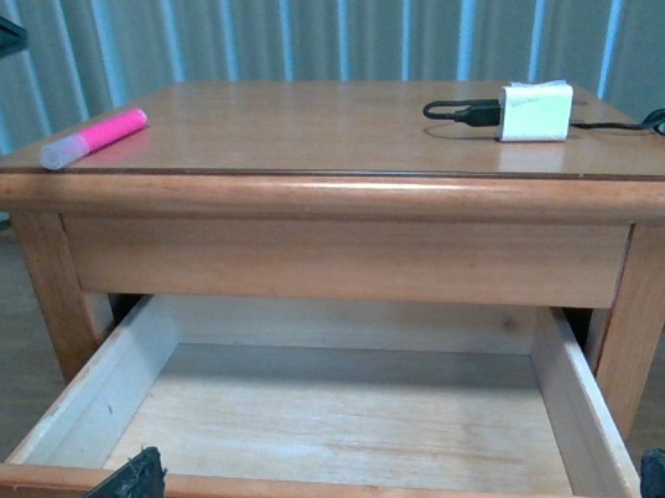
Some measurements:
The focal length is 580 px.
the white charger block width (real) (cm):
4.7
